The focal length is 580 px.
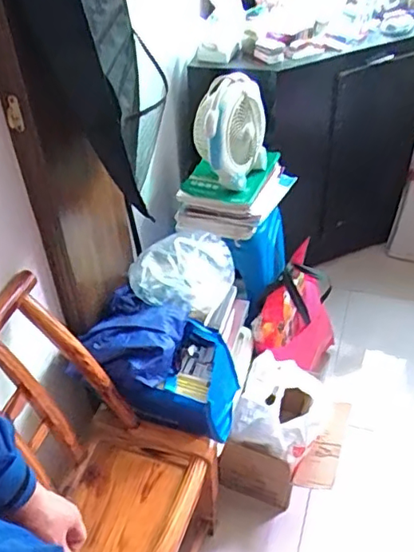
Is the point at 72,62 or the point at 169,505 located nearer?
the point at 72,62

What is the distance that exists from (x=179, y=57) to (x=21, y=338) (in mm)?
891

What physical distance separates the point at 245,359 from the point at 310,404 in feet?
0.790

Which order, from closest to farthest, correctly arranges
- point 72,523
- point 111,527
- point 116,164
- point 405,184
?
point 72,523
point 116,164
point 111,527
point 405,184

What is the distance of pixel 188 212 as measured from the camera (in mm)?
1554

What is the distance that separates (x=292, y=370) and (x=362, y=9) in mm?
954

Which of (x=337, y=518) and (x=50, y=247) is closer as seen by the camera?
(x=50, y=247)

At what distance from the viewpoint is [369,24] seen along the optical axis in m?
1.613

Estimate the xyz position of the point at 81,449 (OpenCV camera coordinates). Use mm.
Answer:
(-262, 362, 1188)

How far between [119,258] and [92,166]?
40.9cm

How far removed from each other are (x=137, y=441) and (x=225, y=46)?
40.99 inches

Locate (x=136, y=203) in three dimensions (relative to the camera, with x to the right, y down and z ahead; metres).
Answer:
(-0.126, -0.129, 1.036)

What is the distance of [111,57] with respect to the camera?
1.064m

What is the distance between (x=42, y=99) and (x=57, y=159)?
0.108 m

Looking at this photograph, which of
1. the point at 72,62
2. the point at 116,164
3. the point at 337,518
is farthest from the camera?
the point at 337,518

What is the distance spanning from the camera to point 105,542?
1073 mm

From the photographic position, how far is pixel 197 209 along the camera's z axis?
5.016ft

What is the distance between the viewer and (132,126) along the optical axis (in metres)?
1.117

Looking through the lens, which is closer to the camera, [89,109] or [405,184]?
[89,109]

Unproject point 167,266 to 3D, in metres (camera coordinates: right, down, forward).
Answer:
(-0.093, -0.022, 1.347)

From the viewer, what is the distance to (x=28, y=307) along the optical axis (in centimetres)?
107.6

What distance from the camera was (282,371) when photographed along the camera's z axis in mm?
1474

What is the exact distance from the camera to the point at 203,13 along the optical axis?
156.8 cm
